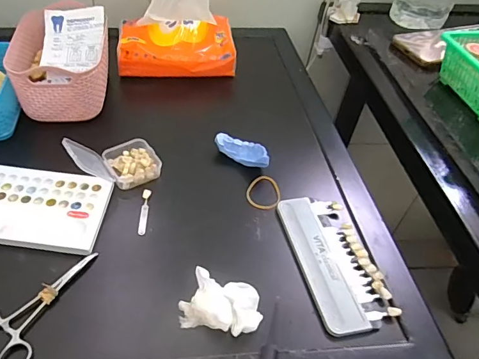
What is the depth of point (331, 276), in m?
0.404
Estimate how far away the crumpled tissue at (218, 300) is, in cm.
35.8
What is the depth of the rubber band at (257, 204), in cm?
46.9
